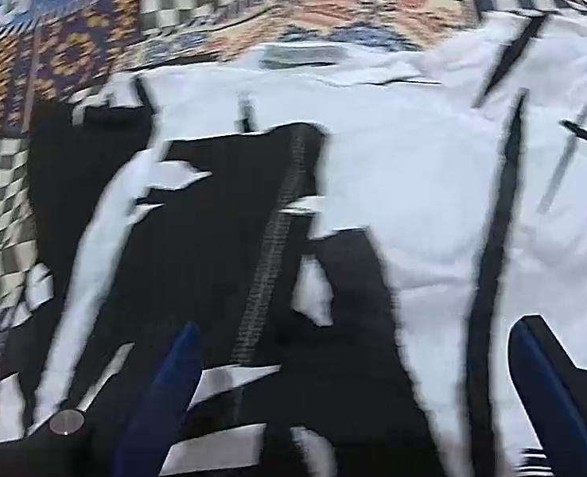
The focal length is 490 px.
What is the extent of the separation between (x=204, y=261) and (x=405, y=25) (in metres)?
0.184

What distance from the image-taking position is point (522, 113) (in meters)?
0.219

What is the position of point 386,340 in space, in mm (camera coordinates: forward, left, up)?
(179, -34, -39)

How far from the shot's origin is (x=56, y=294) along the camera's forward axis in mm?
193

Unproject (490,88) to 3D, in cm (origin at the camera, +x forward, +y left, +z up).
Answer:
(22.0, -9.7, 7.4)

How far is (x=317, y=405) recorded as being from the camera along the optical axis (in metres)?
0.169

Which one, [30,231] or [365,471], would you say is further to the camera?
[30,231]

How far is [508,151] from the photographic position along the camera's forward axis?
7.90 inches

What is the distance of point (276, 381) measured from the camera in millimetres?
174

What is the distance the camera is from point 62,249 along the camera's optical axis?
0.652 feet

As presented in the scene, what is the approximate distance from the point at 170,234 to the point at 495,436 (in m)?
0.145

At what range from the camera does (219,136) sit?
220 mm

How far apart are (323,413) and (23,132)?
33.0cm

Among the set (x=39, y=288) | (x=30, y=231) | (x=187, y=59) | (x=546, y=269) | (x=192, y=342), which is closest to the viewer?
(x=192, y=342)

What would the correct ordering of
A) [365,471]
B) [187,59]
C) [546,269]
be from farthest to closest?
[187,59] → [546,269] → [365,471]

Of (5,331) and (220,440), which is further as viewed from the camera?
(5,331)

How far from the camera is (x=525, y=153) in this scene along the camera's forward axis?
0.200 meters

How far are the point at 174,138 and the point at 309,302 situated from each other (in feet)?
0.332

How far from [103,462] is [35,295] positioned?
0.512ft

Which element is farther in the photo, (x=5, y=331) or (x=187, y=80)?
(x=187, y=80)

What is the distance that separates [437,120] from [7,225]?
0.933 ft

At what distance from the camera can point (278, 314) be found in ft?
0.589

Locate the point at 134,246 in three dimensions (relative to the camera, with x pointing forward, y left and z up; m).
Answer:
(0.194, 0.066, -0.004)
